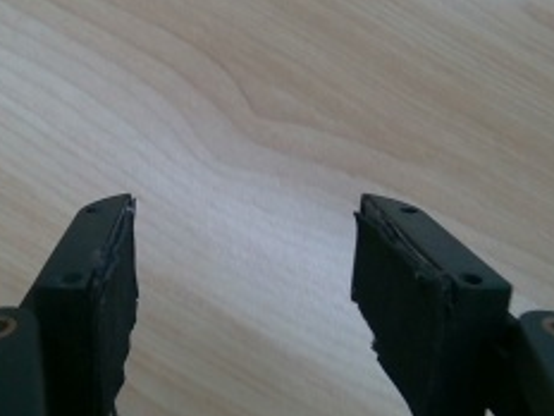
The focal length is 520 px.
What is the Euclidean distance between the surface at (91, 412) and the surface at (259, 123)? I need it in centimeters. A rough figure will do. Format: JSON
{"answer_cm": 15}
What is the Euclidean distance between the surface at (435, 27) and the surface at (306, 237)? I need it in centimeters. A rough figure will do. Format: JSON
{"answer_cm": 11}
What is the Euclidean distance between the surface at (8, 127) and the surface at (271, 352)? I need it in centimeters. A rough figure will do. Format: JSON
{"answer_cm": 13}
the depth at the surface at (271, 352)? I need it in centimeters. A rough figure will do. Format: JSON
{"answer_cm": 18}
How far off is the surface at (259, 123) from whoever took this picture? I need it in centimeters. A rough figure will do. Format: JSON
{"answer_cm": 21}
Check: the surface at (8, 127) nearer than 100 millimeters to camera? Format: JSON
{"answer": false}
